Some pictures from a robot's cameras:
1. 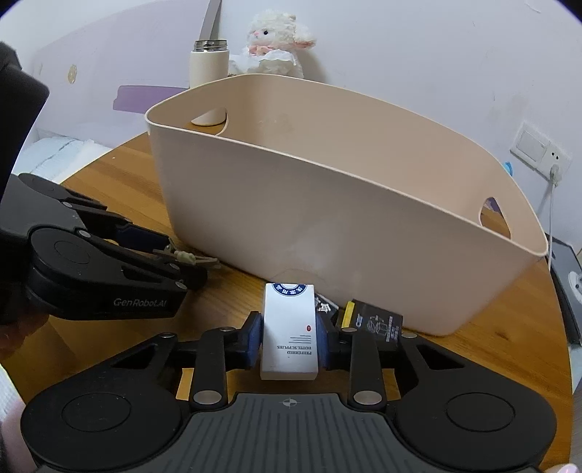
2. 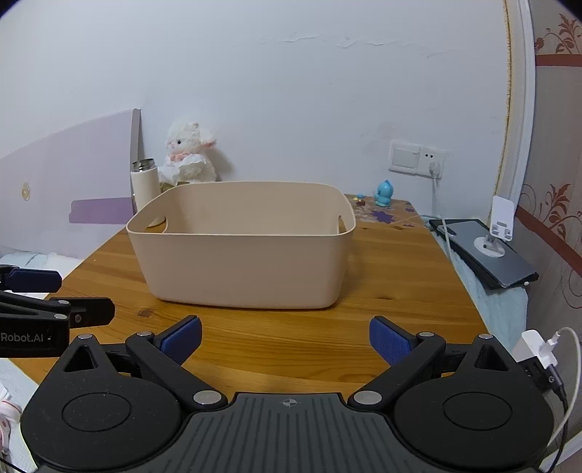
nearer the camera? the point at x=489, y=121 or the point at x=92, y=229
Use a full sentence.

The point at x=489, y=121 and the point at x=92, y=229 differ in depth, and the closer of them is the point at x=489, y=121.

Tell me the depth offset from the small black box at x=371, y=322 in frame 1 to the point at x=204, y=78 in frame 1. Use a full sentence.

The depth gap between the small black box at x=371, y=322 in frame 1 and the farther point at x=204, y=78 in frame 1 is 18.1 cm.

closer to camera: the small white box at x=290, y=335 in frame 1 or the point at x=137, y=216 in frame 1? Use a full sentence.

The small white box at x=290, y=335 in frame 1 and the point at x=137, y=216 in frame 1 differ in depth, and the closer of them is the small white box at x=290, y=335 in frame 1.

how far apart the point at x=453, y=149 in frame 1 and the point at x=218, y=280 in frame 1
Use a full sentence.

The segment joining the point at x=453, y=149 in frame 1 and the point at x=218, y=280 in frame 1 has a length of 28.1 cm.

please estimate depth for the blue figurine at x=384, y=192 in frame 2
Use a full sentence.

Seen from the camera, the blue figurine at x=384, y=192 in frame 2 lies at a depth of 68.3 cm.

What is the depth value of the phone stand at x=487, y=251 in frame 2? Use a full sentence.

The distance from the camera to the phone stand at x=487, y=251 in frame 2 is 57.6 cm.

